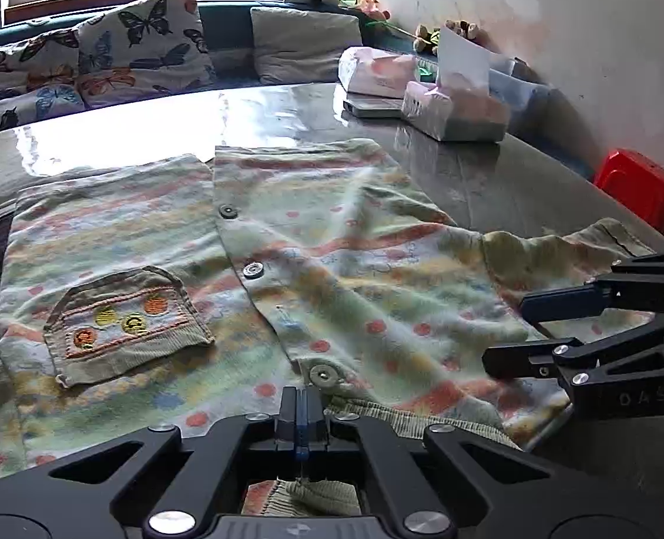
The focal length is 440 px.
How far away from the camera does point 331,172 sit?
0.376 meters

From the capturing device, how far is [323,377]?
18.7 centimetres

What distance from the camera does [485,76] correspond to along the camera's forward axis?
1.773ft

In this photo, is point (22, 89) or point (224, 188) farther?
point (22, 89)

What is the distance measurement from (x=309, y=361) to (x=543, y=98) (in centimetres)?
185.9

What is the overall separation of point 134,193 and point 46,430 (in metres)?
0.214

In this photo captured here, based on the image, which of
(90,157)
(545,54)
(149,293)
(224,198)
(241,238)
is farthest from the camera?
(545,54)

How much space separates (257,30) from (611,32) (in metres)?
1.587

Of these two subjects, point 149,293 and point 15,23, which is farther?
point 15,23

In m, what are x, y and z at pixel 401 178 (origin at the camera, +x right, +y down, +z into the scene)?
(0.061, -0.079, 0.370)

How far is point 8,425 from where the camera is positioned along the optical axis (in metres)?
0.144

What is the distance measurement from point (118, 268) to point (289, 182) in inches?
6.28

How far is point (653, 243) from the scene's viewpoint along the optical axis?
1.334 feet

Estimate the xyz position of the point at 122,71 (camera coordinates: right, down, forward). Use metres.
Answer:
(-0.833, -0.819, 1.496)

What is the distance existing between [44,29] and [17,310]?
1827 mm

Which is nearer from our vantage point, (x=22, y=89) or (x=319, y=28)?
(x=22, y=89)

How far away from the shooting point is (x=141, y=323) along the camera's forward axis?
212 millimetres

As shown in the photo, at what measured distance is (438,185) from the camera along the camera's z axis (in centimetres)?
39.8

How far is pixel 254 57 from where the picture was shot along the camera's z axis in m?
1.901

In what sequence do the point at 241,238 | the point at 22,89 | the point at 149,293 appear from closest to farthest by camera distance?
1. the point at 149,293
2. the point at 241,238
3. the point at 22,89

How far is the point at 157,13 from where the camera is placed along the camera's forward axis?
4.944 feet

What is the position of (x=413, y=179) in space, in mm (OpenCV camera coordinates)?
(77, -85, 401)

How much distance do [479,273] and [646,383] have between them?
15.6 cm
